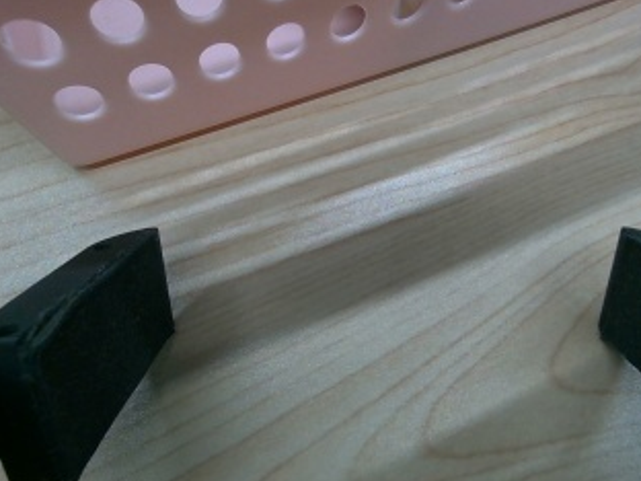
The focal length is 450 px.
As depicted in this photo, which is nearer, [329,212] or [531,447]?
[531,447]

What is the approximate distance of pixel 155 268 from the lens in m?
0.082

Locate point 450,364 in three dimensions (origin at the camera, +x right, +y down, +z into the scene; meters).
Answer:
(0.027, 0.026, 0.091)

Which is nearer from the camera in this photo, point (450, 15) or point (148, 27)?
point (148, 27)

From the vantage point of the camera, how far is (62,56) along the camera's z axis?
0.084m

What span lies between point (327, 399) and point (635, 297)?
0.196ft

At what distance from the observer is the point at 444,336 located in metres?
0.093

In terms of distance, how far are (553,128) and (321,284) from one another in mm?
74

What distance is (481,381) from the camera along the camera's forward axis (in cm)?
8.9

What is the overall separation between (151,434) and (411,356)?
0.054 m

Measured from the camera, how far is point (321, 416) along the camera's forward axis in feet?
0.290

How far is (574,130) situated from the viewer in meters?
0.113

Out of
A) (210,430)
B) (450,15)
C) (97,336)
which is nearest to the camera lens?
(97,336)

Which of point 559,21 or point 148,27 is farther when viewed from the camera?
point 559,21

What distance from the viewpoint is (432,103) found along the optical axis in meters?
0.118

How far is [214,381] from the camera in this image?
0.092 metres

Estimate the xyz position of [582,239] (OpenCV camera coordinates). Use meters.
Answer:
(0.062, 0.000, 0.100)

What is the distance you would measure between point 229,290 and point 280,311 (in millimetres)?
13

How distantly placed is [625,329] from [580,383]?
0.055ft

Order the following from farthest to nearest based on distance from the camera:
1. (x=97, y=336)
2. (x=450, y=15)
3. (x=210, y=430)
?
1. (x=450, y=15)
2. (x=210, y=430)
3. (x=97, y=336)

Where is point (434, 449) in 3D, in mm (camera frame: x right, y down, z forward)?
(22, 40, 85)

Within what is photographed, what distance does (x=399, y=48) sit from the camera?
11.4 cm
